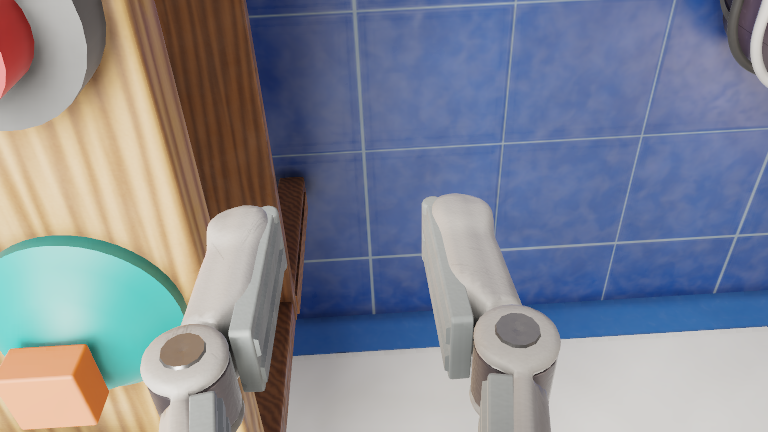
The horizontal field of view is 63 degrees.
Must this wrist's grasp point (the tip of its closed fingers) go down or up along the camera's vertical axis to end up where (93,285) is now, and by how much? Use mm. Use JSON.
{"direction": "down", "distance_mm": 32}

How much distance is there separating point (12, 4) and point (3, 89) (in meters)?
0.04

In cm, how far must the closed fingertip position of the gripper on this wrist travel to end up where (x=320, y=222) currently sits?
133.1

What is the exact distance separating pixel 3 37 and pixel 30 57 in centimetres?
2.5

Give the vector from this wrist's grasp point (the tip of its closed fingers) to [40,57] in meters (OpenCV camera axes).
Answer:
(-0.147, -0.080, 0.159)

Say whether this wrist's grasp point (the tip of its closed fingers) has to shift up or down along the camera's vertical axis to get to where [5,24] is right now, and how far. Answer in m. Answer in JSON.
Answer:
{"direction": "up", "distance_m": 0.087}

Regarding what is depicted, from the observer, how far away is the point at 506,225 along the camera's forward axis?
4.844ft

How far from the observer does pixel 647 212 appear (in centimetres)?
147.4

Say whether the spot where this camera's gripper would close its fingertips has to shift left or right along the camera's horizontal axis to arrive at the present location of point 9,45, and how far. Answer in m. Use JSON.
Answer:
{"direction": "left", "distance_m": 0.146}

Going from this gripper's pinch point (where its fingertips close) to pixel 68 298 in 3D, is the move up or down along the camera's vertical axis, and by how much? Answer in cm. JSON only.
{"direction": "down", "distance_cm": 3.8}

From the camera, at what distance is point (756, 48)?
3.415 feet

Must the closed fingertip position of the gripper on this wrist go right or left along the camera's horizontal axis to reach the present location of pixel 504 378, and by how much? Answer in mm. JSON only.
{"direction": "right", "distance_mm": 23}

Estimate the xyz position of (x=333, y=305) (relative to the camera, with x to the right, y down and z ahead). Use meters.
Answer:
(-0.130, 0.230, 1.606)

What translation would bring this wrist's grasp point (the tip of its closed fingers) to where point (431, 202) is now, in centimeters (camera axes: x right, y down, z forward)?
(1.5, -1.2, 0.3)

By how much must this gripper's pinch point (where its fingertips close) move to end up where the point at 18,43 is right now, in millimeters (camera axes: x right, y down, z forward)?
(-146, -81, 141)

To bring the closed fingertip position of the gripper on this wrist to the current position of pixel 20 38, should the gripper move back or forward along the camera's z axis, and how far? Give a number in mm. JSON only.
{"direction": "forward", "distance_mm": 142}

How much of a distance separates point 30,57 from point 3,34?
2.5cm

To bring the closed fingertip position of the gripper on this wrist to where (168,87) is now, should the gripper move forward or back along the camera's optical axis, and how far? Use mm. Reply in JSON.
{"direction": "forward", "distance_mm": 233}

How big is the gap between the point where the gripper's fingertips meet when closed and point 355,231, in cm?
134.6

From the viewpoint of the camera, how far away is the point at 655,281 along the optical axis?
161.2 centimetres
